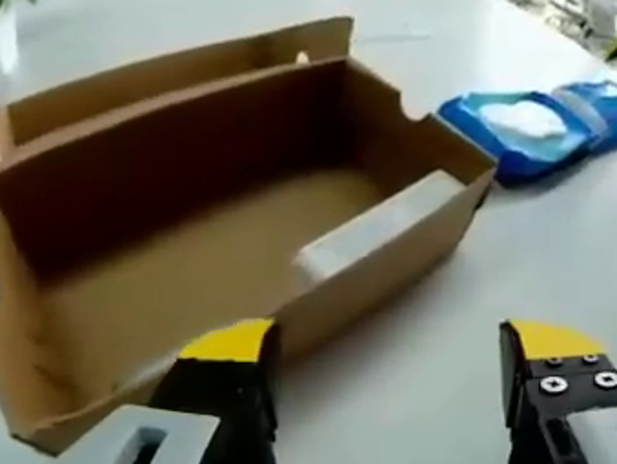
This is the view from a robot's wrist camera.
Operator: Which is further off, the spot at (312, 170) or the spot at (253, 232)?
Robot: The spot at (312, 170)
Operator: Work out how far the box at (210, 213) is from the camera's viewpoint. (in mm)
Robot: 288 mm
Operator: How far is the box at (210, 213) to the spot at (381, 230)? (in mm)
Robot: 141 mm
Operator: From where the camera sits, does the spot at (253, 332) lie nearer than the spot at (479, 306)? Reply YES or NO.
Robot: YES
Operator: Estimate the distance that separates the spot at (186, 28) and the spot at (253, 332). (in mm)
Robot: 542 mm
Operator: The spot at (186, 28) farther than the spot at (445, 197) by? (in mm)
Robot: 284 mm
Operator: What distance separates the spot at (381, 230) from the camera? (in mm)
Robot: 206 mm
